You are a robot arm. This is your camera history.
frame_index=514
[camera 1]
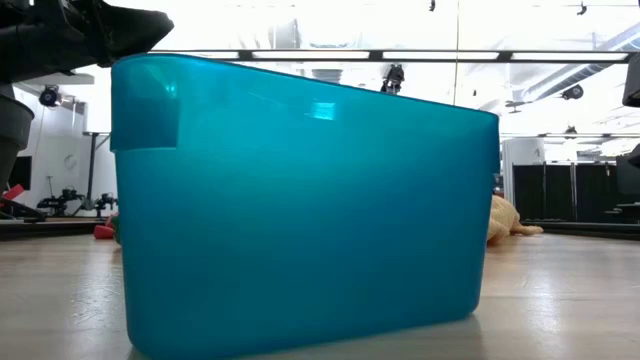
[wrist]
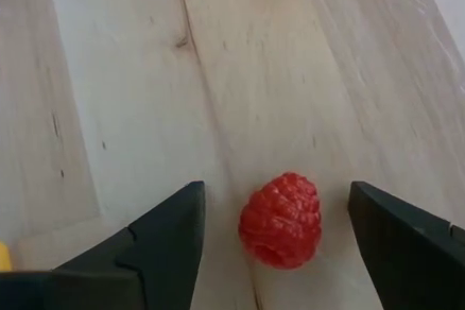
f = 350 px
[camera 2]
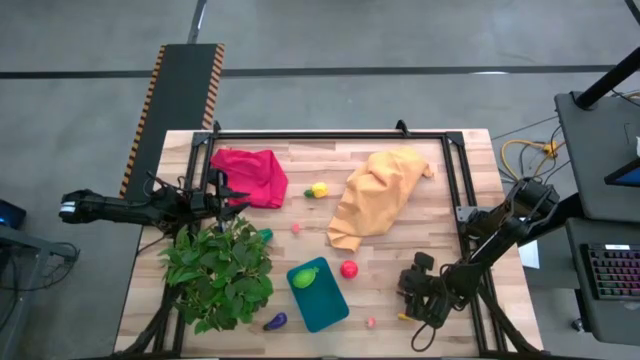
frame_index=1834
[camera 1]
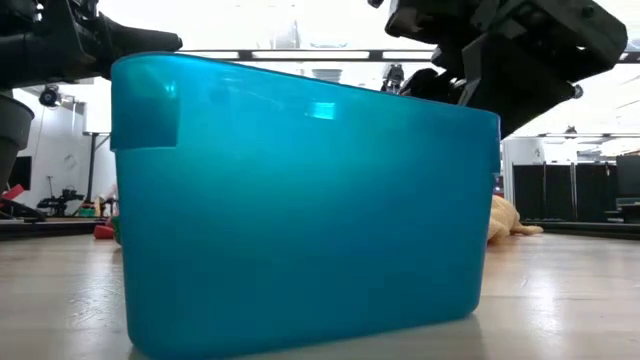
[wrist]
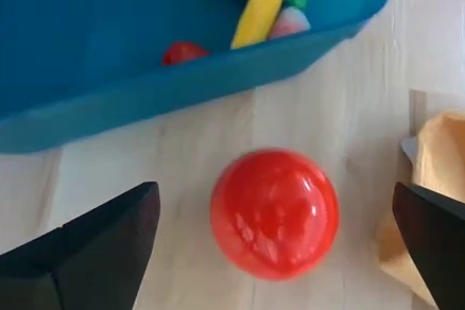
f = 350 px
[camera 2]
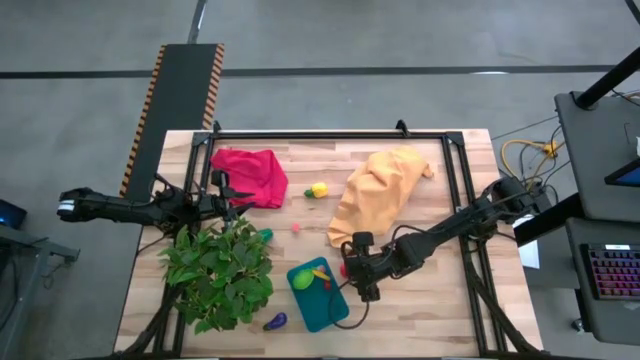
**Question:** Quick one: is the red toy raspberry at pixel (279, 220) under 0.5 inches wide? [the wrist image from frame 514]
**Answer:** No

